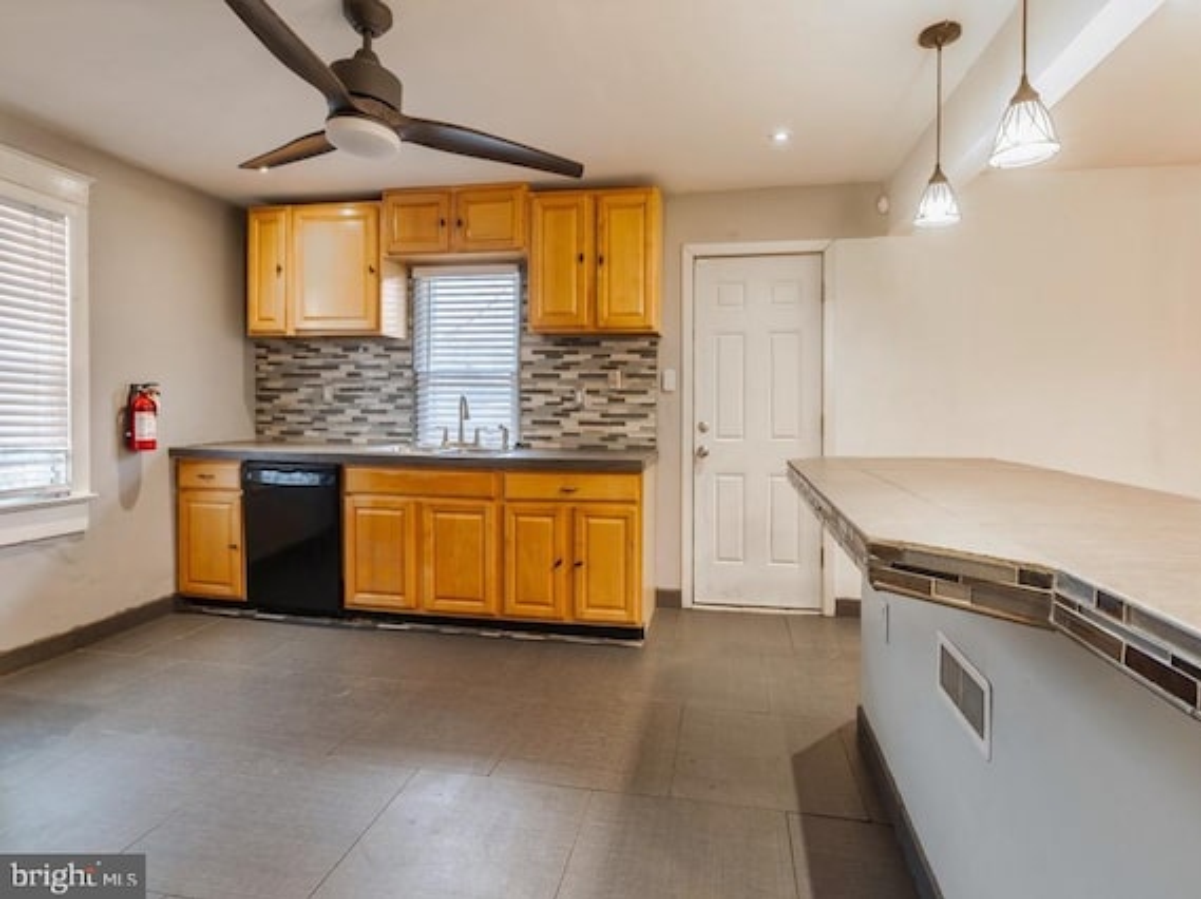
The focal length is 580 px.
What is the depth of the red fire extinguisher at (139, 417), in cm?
299.6
